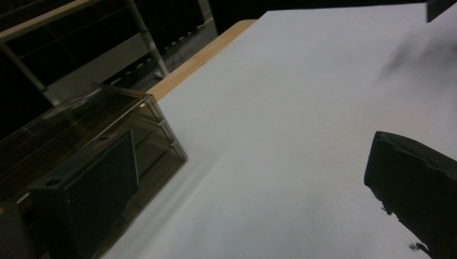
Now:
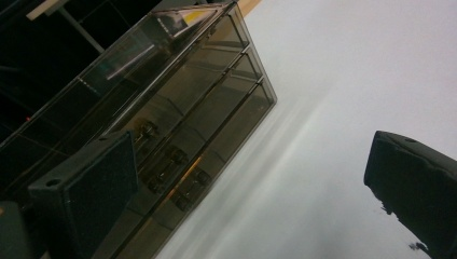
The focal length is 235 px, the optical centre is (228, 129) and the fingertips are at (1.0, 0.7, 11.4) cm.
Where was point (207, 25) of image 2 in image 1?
[135, 103]
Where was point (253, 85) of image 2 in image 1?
[168, 147]
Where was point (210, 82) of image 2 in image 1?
[139, 138]
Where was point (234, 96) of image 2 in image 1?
[156, 150]
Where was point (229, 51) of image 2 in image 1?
[148, 122]
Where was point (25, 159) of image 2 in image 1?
out of view
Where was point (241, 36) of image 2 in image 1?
[156, 114]
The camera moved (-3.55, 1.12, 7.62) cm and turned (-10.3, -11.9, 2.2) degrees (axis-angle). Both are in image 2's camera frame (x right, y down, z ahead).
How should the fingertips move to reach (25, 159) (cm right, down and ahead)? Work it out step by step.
In image 1: out of view, so can't triangulate
Depth ≈ 21.5 cm
Right of the camera ≈ -18.8 cm
Down from the camera ≈ 2.7 cm
From the fingertips = (right, down, depth) - fingertips = (-18.8, 2.7, 21.5) - (1.0, 0.7, 11.4) = (-19.8, 2.0, 10.1) cm
Would closing now pinch that exact spot? no
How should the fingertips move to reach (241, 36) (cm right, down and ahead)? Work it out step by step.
In image 1: (156, 114)
Lens distortion: small
With the camera's turn undone = (156, 114) rotated by (10.3, 11.9, -2.2) degrees = (204, 74)
Shift in y = 74 - 36 = 38 px
Pixels from centre = 74 - 129 = -55 px
Depth = (focal length × move down - pixels from centre × move ahead) / shift = (235 × 1.12 - (-55) × 7.62) / 38 = (263.2 - (-419.1)) / 38 = 682.3 / 38 = 18.0 cm
Right of the camera = (x - centre x) × depth / focal length = (241 - 228) × 18.0 / 235 = 1.0 cm
Down from the camera = (y - centre y) × depth / focal length = (36 - 129) × 18.0 / 235 = -7.1 cm
From the fingertips = (right, down, depth) - fingertips = (1.0, -7.1, 18.0) - (1.0, 0.7, 11.4) = (0.0, -7.8, 6.6) cm
Would closing now pinch that exact spot? no
